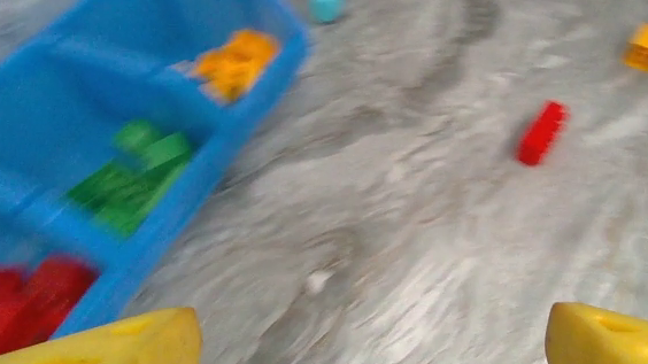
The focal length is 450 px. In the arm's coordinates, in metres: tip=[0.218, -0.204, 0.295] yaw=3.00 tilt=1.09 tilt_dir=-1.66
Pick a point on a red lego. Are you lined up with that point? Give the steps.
Red lego: at (537, 142)
Going straight down, the gripper lands: below the image
Gap right in the image ≈ 0.130 m
Gap up in the image ≈ 0.241 m
Image right, in the arm's axes = (cos(yaw), sin(yaw)) = (cos(3.00), sin(3.00)) = (-0.990, 0.141)
Image up, in the arm's axes = (-sin(yaw), cos(yaw)) = (-0.141, -0.990)
Move = gap right * image right + gap up * image up = 0.130 * (-0.990, 0.141) + 0.241 * (-0.141, -0.990) = (-0.163, -0.220) m
New position = tip + move = (0.218, -0.204) + (-0.163, -0.220) = (0.055, -0.424) m
Length of the move = sqrt((-0.163)^2 + (-0.220)^2) = 0.274 m
Lined up (within 0.02 m)? 0.274 >= 0.02, so no
